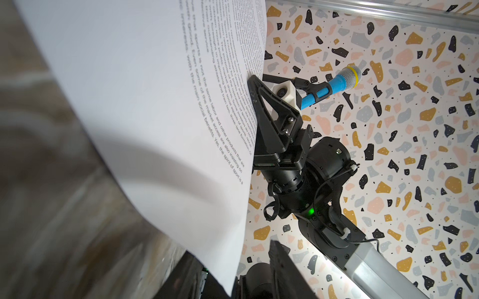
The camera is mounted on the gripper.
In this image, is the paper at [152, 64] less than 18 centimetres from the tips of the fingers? yes
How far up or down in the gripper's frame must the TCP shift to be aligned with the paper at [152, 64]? up: 8.8 centimetres
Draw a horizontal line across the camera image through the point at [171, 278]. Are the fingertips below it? no
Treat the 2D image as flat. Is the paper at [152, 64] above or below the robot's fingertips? above
